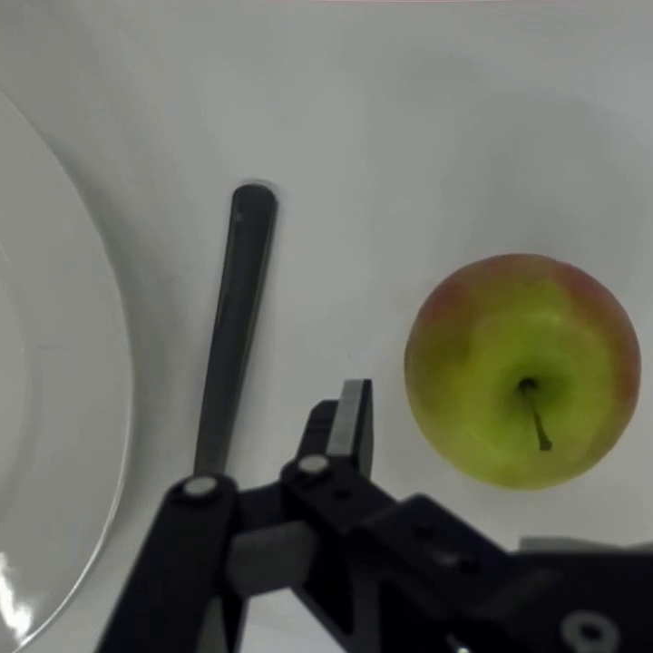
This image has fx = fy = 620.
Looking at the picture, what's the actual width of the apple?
It measures about 6.4 cm.

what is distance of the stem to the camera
16.2 cm.

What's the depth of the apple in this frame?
Estimated at 15.8 cm.

